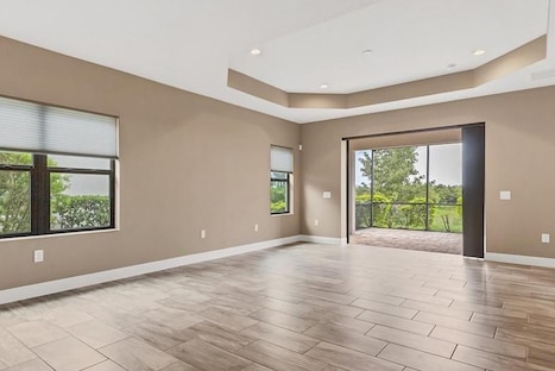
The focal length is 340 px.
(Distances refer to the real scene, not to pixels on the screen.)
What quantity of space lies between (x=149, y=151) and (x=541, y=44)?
5119 mm

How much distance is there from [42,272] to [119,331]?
5.16 ft

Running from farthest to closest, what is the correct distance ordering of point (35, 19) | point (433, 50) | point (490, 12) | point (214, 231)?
point (214, 231)
point (433, 50)
point (490, 12)
point (35, 19)

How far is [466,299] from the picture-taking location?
3841mm

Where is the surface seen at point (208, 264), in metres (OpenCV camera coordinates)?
(-1.11, 1.26, 5.27)

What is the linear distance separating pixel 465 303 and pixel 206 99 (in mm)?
4607

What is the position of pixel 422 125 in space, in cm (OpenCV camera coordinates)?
(267, -111, 664)

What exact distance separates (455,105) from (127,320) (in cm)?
623

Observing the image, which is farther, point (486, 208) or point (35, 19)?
point (486, 208)

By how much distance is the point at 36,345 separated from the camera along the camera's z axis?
94.3 inches

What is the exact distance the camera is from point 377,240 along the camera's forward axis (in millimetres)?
8479

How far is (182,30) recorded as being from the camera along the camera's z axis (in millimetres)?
3444

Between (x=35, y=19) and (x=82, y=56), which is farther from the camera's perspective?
(x=82, y=56)

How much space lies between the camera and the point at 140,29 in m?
3.39

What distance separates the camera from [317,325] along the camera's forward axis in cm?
296

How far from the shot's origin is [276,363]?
2276 millimetres

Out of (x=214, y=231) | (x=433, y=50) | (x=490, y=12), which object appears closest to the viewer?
(x=490, y=12)

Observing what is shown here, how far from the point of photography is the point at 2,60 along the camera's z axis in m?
3.31

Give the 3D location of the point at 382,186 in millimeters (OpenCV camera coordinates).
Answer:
(3547, 44, 12057)

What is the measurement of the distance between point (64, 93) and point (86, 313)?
8.26 feet

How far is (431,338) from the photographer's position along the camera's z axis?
277 cm

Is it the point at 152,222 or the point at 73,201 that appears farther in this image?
the point at 152,222

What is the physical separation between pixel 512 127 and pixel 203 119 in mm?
5014
